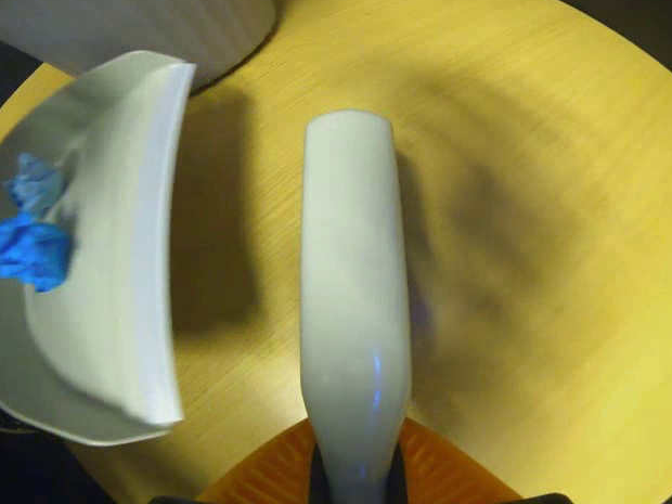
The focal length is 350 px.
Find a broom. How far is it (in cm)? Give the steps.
Position in the image: (353, 279)
Opposite edges: (301, 389), (410, 389)
Apparent size = 410 - 301 = 109 px
Actual size ≈ 3.1 cm
Distance = focal length * actual size / apparent size = 350 * 3.1 / 109 = 10.0 cm
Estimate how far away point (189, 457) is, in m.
0.191
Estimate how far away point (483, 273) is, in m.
0.171
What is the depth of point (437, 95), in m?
0.173
